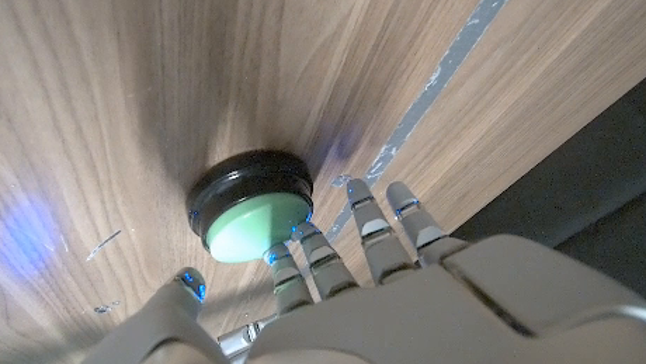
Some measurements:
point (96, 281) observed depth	16.1 centimetres
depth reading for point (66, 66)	8.8 centimetres
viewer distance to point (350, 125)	15.0 centimetres
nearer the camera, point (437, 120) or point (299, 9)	Point (299, 9)
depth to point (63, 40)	8.4 centimetres
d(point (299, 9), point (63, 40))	6.9 centimetres
